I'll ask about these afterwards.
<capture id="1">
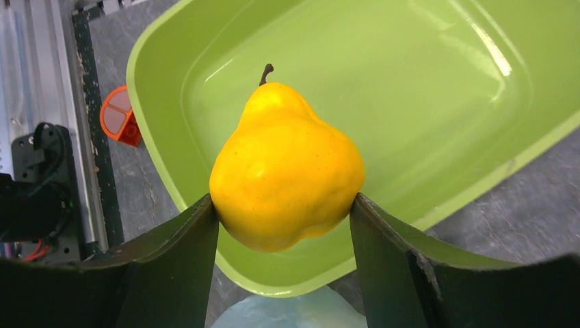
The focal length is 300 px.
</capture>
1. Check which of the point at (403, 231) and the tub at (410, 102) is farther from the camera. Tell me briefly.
My answer is the tub at (410, 102).
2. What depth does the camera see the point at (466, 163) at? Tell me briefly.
Close to 26.3 cm.
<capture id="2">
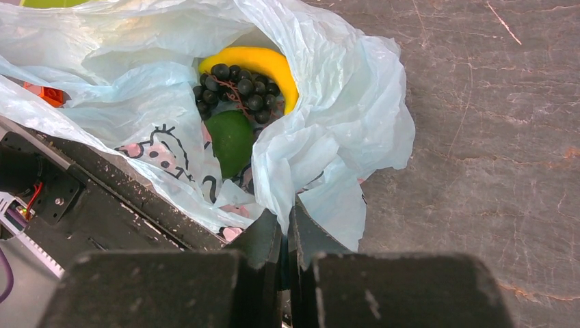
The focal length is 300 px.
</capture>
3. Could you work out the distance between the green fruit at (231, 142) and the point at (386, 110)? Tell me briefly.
roughly 19.8 cm
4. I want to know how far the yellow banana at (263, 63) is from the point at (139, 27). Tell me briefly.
Approximately 16.6 cm.
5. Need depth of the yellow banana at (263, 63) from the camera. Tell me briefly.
Roughly 36.6 cm from the viewpoint.
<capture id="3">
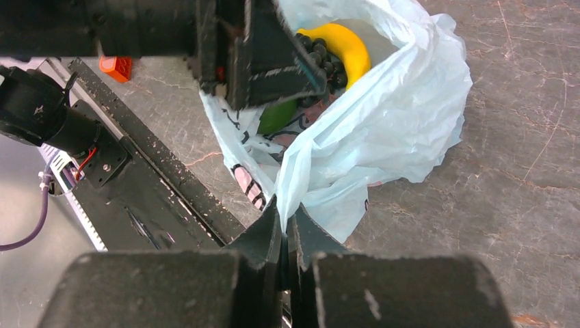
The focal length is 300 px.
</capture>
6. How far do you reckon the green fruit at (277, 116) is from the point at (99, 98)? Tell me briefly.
Roughly 39.0 cm in a straight line.
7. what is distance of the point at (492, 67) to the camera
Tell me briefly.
Estimated at 31.9 cm.
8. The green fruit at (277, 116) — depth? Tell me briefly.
Close to 33.5 cm.
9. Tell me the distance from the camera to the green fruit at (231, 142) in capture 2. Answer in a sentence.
The green fruit at (231, 142) in capture 2 sits about 33.5 cm away.
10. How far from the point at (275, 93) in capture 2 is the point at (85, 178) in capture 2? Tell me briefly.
It comes to 30.6 cm.
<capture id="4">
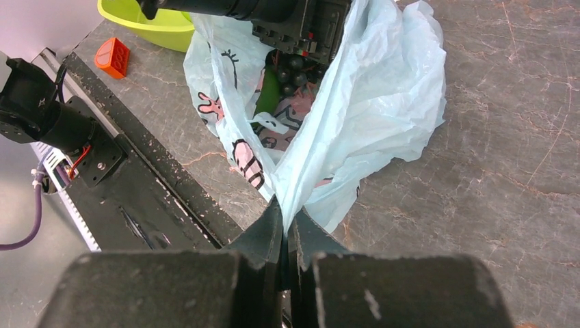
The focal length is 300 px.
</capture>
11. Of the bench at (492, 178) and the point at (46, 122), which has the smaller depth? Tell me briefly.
The bench at (492, 178) is closer.
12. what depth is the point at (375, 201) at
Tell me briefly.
Roughly 30.3 cm from the viewpoint.
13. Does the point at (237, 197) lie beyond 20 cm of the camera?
Yes.
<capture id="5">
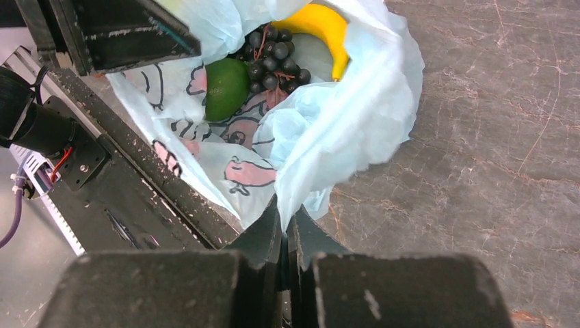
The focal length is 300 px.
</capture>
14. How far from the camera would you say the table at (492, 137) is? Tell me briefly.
27.9 cm from the camera.
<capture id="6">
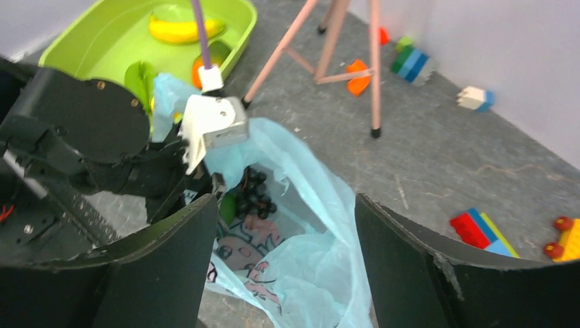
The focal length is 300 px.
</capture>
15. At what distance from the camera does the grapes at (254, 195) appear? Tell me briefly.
47.8 cm, roughly.
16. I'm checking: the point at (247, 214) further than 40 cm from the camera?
Yes.
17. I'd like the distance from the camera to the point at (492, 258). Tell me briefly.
It's roughly 6.8 cm from the lens.
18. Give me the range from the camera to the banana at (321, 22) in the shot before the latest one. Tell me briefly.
Close to 33.2 cm.
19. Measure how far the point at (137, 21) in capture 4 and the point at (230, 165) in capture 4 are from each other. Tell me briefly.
35.4 cm
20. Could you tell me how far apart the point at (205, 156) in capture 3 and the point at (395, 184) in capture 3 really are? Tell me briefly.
~24.4 cm
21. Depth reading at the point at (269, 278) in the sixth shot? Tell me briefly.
About 39.9 cm.
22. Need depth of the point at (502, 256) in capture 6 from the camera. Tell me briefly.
It's roughly 7.1 cm from the lens.
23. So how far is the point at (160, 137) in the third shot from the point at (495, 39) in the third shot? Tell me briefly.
Around 45.0 cm, point to point.
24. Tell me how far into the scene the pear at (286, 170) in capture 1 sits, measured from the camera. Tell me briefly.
11.8 cm, roughly.
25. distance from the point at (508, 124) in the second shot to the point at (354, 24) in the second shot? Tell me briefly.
~21.9 cm
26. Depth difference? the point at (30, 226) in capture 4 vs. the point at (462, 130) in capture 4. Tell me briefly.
Approximately 13.9 cm.
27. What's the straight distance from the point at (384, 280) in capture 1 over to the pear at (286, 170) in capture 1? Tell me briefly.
Around 5.3 cm, point to point.
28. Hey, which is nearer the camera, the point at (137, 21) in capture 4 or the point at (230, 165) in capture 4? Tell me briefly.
The point at (230, 165) in capture 4 is in front.
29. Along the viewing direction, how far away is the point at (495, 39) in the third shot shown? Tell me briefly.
It's about 32.9 cm away.
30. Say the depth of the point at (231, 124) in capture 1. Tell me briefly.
About 32.4 cm from the camera.
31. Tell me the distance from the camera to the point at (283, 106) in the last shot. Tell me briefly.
Estimated at 59.9 cm.
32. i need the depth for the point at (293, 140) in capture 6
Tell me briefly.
It's about 44.9 cm away.
